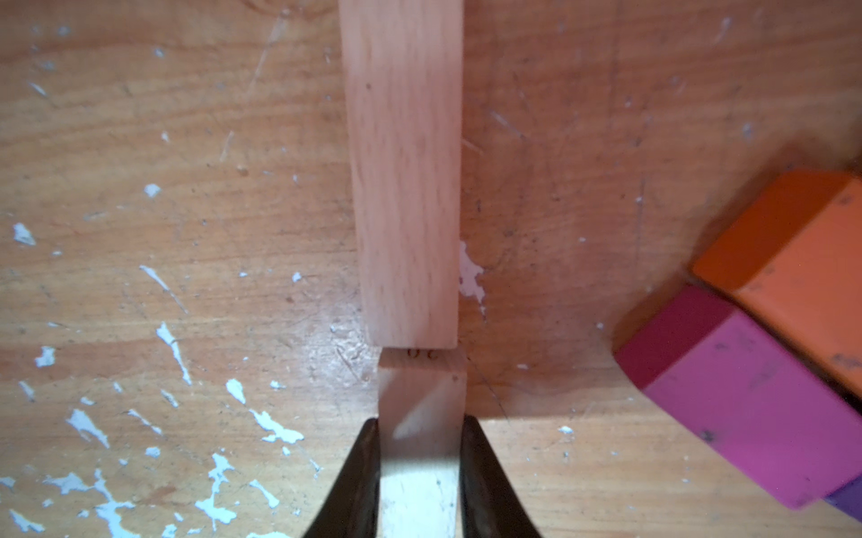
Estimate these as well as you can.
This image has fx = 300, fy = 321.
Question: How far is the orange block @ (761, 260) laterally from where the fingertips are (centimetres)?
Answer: Right by 7.6cm.

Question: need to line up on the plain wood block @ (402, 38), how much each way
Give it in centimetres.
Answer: Left by 0.5cm, then up by 9.8cm.

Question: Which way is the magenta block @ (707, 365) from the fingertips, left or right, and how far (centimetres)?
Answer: Right by 7.0cm.

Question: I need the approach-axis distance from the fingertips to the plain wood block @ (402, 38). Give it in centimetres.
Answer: Approximately 1.0cm.

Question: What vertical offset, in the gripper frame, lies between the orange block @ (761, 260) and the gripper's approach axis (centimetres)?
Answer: Up by 5.8cm.

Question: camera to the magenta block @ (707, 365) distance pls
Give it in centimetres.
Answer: Approximately 7.5cm.

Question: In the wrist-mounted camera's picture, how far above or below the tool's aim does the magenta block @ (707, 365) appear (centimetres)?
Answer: Up by 3.3cm.

